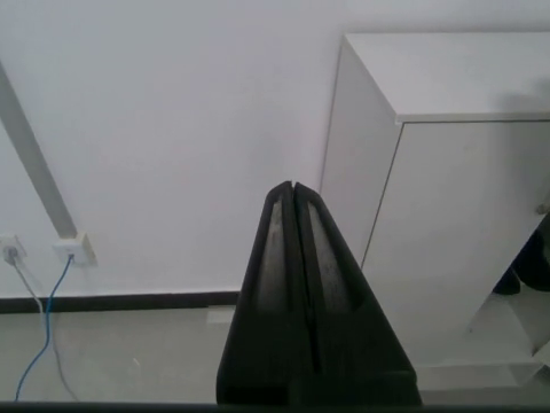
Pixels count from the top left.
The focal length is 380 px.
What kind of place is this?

Indoors, beside a wall

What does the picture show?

A dark gripper points toward a white wall, with a white cabinet on the right and cables plugged into wall sockets on the left.

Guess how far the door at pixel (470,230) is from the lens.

about 478 millimeters

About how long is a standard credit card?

A standard credit card is about 8.6 centimetres long.

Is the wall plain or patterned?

Plain

